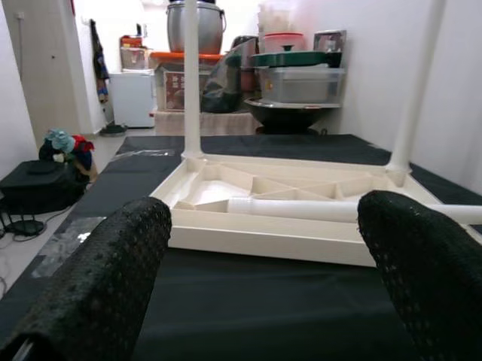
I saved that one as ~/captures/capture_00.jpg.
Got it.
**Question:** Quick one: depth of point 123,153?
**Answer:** Approximately 0.740m

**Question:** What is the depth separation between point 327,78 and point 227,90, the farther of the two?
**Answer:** Approximately 0.256m

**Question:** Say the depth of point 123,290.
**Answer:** Approximately 0.067m

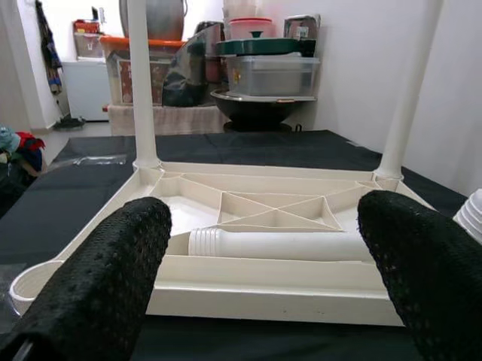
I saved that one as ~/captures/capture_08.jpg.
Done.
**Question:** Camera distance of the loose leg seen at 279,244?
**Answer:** Approximately 0.291m

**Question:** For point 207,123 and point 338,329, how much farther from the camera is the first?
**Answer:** Approximately 0.941m

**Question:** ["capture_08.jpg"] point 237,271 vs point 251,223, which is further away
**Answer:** Point 251,223

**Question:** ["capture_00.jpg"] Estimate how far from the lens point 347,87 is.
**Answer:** Approximately 1.046m

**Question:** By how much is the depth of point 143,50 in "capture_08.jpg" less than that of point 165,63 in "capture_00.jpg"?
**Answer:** 0.720m

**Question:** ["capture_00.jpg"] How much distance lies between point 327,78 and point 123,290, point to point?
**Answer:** Approximately 1.105m

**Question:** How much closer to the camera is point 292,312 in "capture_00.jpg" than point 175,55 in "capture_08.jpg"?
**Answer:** 0.847m

